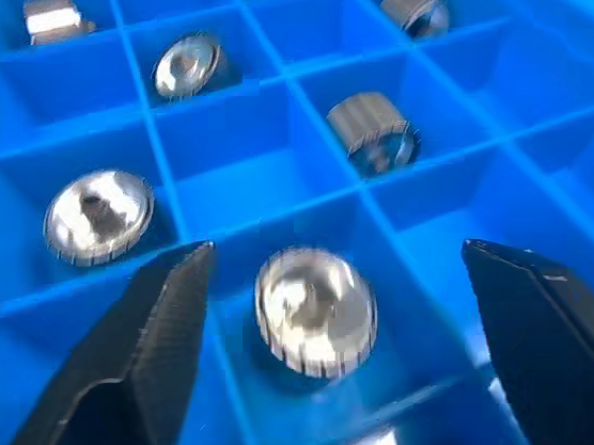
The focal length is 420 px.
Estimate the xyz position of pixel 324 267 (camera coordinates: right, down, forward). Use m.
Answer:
(0.008, 0.013, 0.117)

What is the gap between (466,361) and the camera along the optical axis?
9.6 cm

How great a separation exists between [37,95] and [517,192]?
0.188 m

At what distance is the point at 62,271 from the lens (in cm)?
13.5

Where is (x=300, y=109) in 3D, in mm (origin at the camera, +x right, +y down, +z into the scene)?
(1, -40, 148)

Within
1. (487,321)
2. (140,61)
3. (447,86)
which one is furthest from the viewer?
(140,61)

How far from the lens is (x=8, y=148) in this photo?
0.469 ft

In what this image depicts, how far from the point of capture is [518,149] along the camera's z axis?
5.14 inches

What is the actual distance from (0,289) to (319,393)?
91 mm

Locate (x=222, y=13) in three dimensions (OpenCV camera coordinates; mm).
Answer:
(-32, -90, 177)

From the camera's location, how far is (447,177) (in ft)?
0.455

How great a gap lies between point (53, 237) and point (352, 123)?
102 mm

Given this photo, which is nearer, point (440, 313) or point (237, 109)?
point (440, 313)

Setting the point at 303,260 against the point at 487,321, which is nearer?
the point at 487,321

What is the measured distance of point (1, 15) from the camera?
6.93 inches

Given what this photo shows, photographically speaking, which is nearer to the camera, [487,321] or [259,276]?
[487,321]

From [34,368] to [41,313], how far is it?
0.049 ft

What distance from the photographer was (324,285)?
0.114 metres

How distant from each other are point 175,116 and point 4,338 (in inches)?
3.32

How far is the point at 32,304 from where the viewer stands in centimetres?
10.2

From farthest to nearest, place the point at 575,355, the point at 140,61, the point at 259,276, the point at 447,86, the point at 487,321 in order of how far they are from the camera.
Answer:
the point at 140,61, the point at 447,86, the point at 259,276, the point at 487,321, the point at 575,355

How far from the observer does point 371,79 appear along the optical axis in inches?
6.53

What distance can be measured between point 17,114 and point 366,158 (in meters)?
0.136
